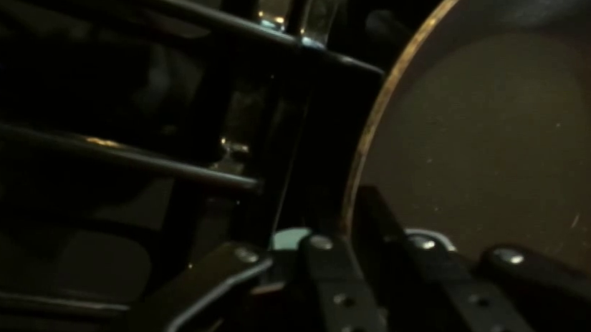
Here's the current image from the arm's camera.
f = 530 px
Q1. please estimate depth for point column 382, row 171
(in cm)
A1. 16cm.

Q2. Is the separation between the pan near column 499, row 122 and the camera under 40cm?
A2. Yes.

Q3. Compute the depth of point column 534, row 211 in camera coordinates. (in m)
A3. 0.19m.

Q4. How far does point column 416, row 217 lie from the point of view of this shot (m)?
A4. 0.17m.

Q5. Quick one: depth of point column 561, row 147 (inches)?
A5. 7in.

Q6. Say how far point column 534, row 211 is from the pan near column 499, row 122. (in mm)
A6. 35mm.

